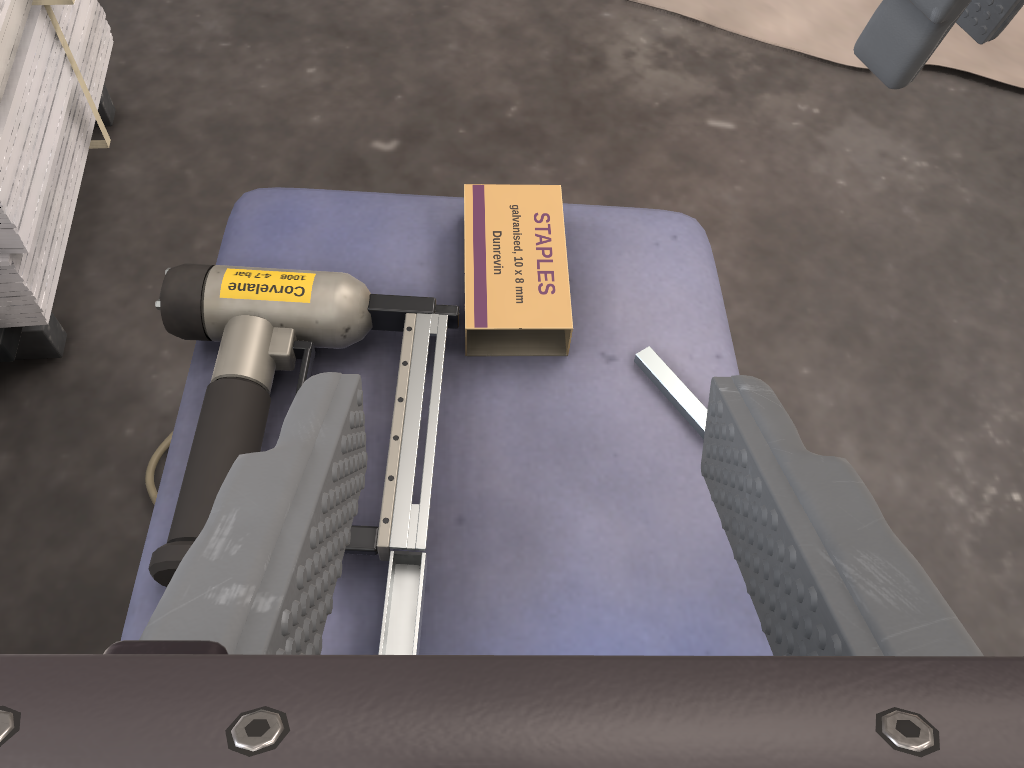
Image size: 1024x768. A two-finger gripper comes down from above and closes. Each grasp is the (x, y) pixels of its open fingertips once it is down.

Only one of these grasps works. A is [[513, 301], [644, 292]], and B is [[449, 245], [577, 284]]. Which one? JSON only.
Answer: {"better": "B", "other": "finger_hits_object"}

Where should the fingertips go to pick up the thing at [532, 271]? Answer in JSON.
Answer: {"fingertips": [[447, 276], [578, 276]]}

